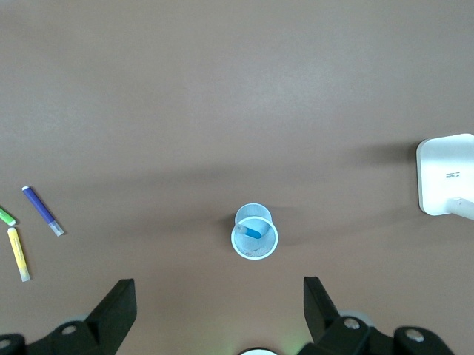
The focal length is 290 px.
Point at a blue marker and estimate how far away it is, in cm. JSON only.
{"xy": [27, 190], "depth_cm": 63.3}
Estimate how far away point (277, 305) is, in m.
0.683
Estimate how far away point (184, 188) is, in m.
0.634
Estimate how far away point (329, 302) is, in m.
0.121
